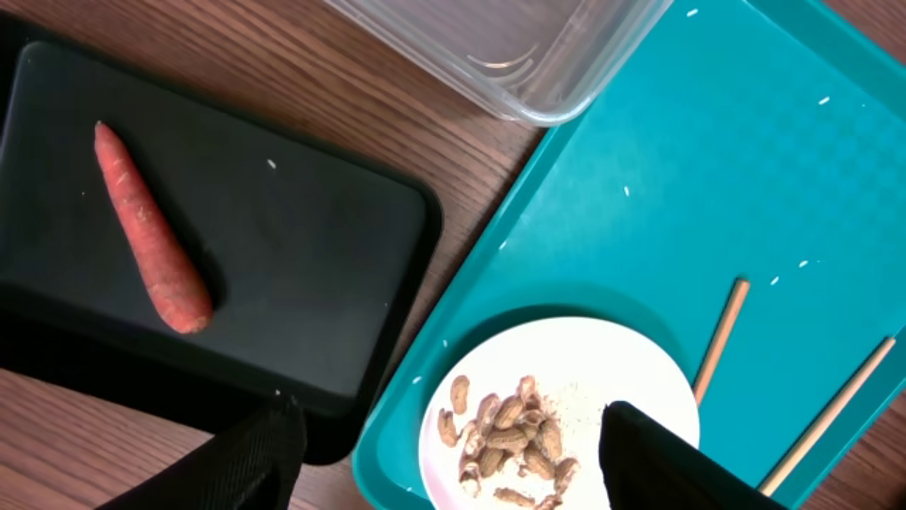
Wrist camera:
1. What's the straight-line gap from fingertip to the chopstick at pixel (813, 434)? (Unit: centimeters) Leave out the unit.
36.0
